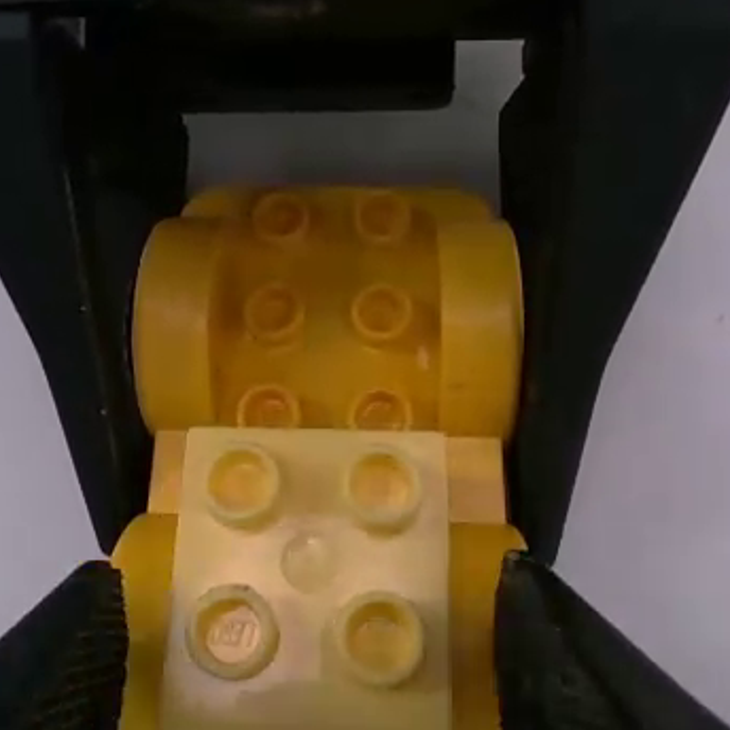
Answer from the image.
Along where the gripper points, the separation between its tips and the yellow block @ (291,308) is 2.5cm.
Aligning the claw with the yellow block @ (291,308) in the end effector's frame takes 0.2cm left and 2.5cm up.
